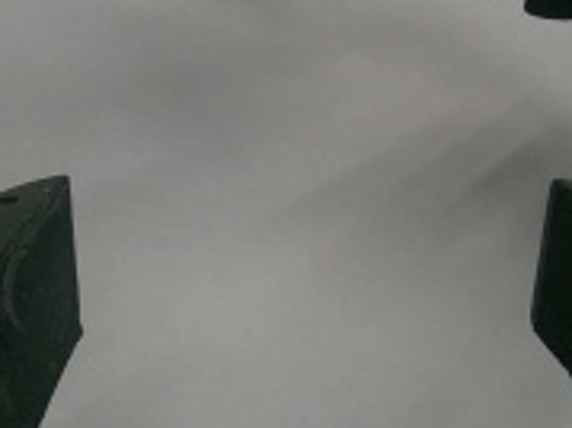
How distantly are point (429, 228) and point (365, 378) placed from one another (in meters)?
0.076

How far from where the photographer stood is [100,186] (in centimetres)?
19.9

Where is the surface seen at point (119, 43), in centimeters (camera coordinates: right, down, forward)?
(-5.7, -5.8, 23.2)

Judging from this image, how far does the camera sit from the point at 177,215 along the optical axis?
20.8 centimetres

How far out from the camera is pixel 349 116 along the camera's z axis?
0.278 metres

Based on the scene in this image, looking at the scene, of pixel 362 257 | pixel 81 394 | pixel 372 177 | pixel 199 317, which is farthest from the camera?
pixel 372 177

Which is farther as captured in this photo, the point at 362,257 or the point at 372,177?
the point at 372,177

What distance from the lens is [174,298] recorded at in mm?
193

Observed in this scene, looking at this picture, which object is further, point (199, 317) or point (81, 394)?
point (199, 317)

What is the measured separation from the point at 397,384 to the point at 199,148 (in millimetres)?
98

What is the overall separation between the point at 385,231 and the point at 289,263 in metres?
0.048

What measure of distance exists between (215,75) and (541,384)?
161 mm

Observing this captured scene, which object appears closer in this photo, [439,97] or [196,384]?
[196,384]

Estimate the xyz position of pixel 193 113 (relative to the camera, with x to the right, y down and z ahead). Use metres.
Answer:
(-0.032, -0.034, 0.234)

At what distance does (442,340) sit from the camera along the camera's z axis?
24.0 centimetres

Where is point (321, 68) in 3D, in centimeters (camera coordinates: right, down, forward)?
(1.4, -5.9, 28.5)

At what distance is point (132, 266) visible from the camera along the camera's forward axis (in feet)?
0.627

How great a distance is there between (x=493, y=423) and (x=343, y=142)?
112mm

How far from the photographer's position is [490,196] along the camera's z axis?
0.983ft

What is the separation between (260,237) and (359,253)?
0.128ft

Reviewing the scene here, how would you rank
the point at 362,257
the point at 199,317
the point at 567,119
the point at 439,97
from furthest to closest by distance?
the point at 567,119, the point at 439,97, the point at 362,257, the point at 199,317

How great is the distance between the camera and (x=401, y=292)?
0.242 meters

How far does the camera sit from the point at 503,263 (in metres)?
0.280
